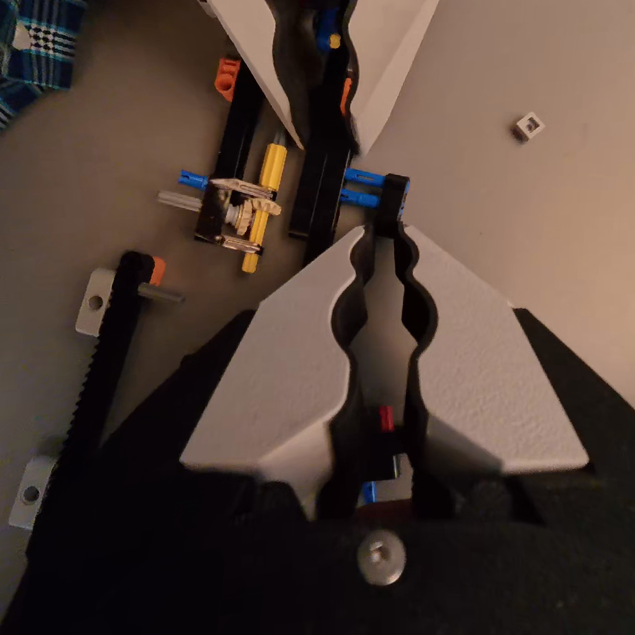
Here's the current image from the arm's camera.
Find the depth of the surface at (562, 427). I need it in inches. I'd say 2.6 inches.
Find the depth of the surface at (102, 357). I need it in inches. I'd say 6.6 inches.
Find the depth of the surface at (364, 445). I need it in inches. I'd say 6.3 inches.
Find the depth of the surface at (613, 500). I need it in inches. I'd say 2.2 inches.
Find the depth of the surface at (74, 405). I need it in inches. I'd say 7.1 inches.
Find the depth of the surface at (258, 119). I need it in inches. I'd say 6.4 inches.
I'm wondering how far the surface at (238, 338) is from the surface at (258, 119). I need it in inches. Just about 4.3 inches.
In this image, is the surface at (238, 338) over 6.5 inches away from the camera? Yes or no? no
